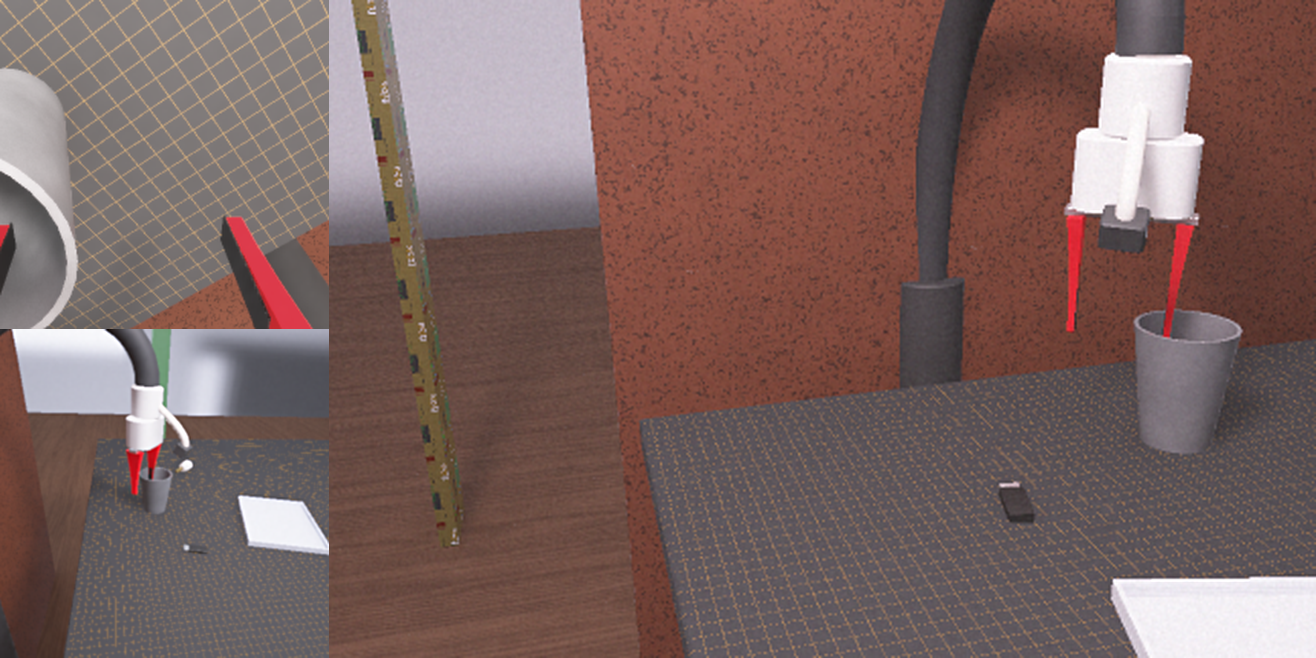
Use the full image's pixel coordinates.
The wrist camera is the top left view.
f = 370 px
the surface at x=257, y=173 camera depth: 23 cm.
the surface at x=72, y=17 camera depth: 16 cm.
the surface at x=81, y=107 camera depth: 19 cm.
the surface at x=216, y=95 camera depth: 20 cm.
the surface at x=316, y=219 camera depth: 25 cm.
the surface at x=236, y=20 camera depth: 18 cm.
